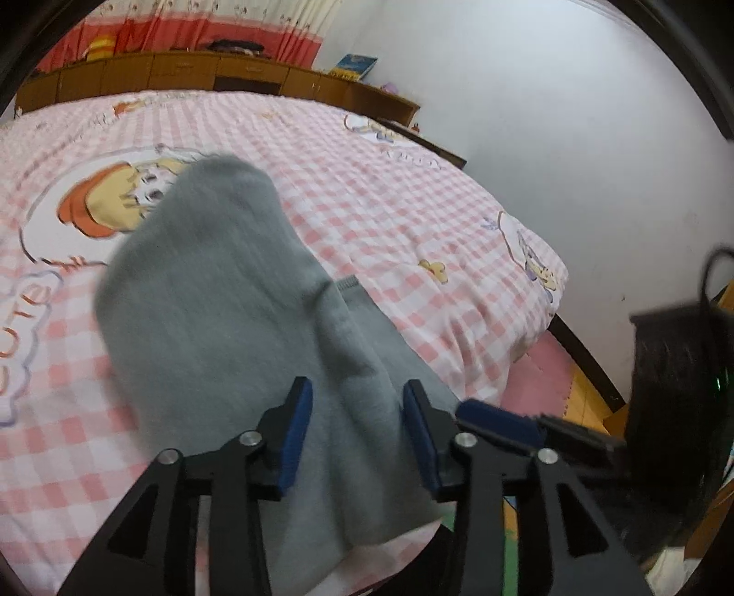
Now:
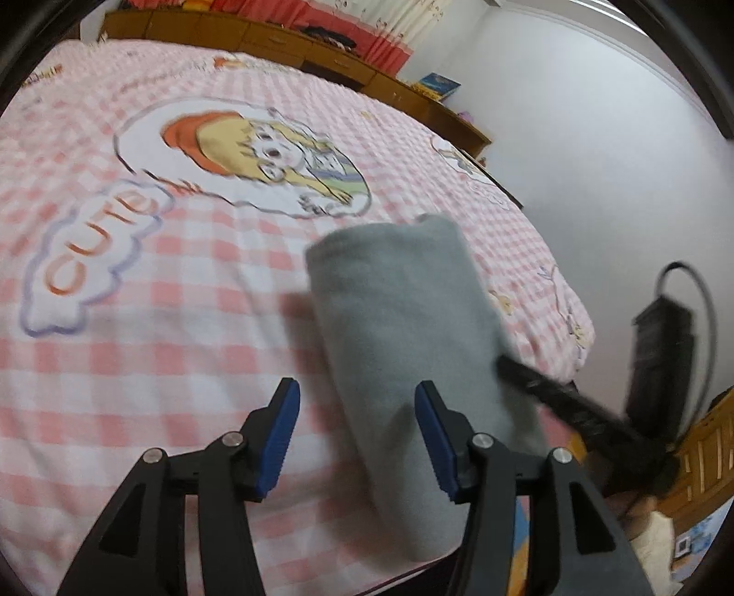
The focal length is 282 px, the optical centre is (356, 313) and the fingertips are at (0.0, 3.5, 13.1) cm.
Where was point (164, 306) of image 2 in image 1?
[59, 386]
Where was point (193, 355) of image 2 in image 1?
[89, 423]
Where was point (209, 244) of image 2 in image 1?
[86, 318]
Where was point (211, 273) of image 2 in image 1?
[89, 346]
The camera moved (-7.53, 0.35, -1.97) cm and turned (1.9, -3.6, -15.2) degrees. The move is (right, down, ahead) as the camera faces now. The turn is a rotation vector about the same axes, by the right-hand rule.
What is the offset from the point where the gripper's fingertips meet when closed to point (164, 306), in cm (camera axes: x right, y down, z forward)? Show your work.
Match in image 1: (59, 386)
Lens distortion: too large to triangulate
Depth ≈ 11.7 cm
Right of the camera ≈ -9.6 cm
Down from the camera ≈ -0.4 cm
From the fingertips = (right, down, depth) - fingertips = (-9.6, -0.4, 11.7) - (0.0, 3.5, 13.1) = (-9.6, -3.9, -1.4) cm
If I closed now, would that point be between the fingertips? no
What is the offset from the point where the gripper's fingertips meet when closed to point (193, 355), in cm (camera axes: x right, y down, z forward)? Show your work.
Match in image 1: (89, 423)
Lens distortion: too large to triangulate
Depth ≈ 11.8 cm
Right of the camera ≈ -7.8 cm
Down from the camera ≈ 2.0 cm
From the fingertips = (right, down, depth) - fingertips = (-7.8, 2.0, 11.8) - (0.0, 3.5, 13.1) = (-7.8, -1.5, -1.3) cm
If I closed now, would that point be between the fingertips? no
